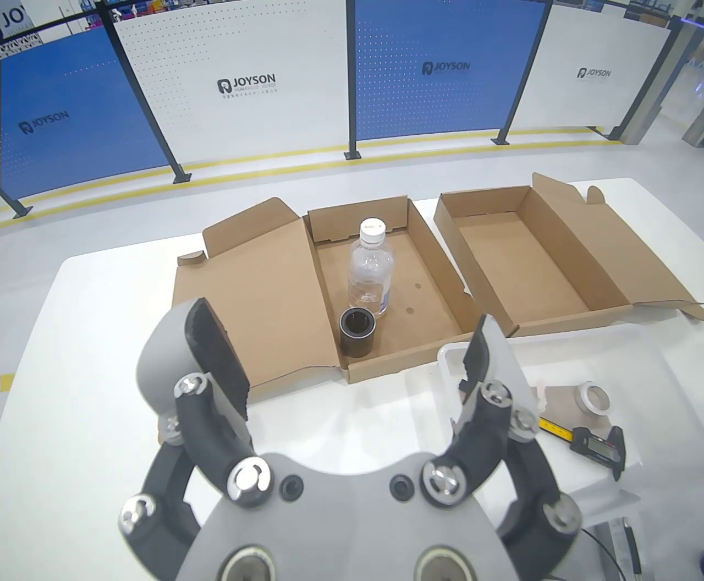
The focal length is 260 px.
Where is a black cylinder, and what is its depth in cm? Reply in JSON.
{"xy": [356, 332], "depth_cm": 39.3}
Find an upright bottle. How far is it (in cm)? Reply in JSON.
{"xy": [370, 271], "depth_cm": 34.2}
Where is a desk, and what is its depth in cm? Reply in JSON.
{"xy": [82, 358], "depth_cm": 41.6}
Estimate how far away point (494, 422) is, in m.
0.076
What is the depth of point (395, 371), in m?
0.392
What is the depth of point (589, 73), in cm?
205.5
